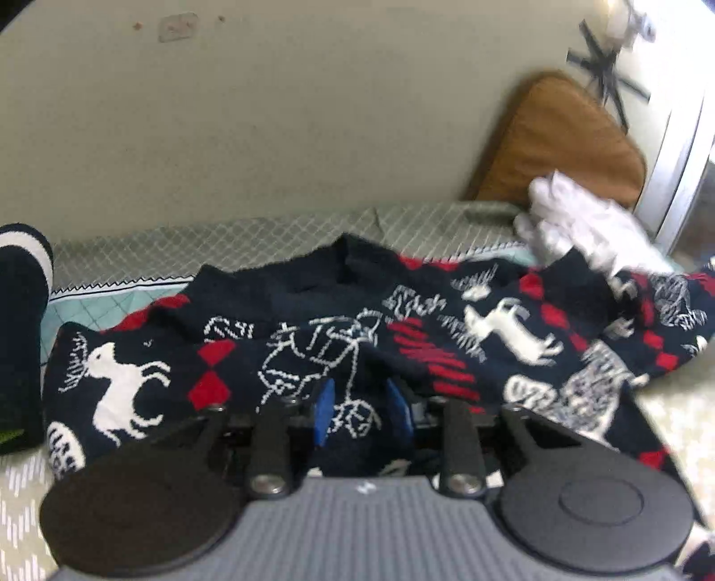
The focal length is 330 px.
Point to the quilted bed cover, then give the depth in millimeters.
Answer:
(148, 255), 229 millimeters

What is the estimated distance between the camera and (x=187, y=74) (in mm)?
197

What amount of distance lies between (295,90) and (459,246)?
0.204 m

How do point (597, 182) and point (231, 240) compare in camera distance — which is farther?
point (597, 182)

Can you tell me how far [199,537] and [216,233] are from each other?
262 millimetres

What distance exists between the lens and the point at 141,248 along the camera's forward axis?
0.766ft

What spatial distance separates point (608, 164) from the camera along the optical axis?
34.7 centimetres

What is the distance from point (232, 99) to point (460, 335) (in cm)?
26.0

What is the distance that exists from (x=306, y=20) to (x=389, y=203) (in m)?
0.202

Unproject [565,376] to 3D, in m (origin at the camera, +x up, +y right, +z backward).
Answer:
(-0.050, 0.128, -0.182)

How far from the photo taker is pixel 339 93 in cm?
25.3

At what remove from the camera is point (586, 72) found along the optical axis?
0.884ft

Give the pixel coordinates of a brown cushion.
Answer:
(559, 139)

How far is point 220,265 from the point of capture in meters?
0.230

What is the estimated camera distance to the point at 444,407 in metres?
0.098

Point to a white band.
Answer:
(30,244)

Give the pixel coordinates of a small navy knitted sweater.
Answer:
[313, 340]

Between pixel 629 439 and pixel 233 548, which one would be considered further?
pixel 629 439

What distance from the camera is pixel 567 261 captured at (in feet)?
0.824

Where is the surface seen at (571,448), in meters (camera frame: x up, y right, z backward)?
(-0.036, 0.049, -0.062)

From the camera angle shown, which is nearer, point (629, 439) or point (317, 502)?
point (317, 502)
